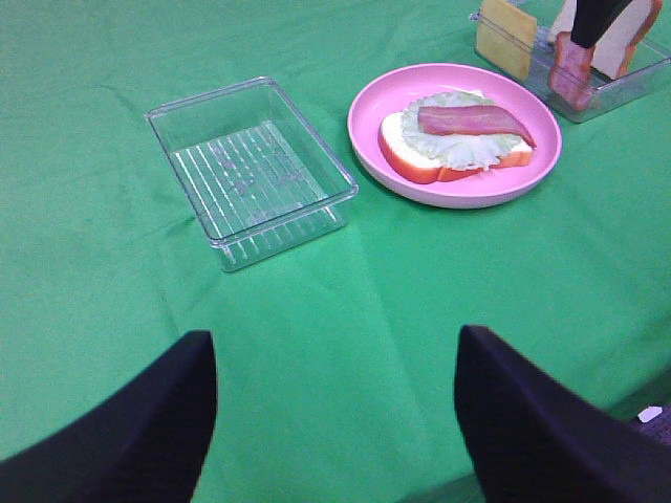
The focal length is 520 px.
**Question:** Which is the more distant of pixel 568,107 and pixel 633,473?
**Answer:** Pixel 568,107

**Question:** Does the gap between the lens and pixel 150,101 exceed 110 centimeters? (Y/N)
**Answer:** N

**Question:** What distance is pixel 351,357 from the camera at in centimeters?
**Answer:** Approx. 39.0 centimeters

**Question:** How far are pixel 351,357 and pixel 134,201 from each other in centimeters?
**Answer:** Approx. 25.7 centimeters

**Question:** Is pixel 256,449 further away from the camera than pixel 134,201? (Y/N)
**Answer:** N

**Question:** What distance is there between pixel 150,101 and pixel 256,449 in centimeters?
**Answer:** Approx. 41.5 centimeters

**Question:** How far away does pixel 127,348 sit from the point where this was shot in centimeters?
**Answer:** Approx. 39.3 centimeters

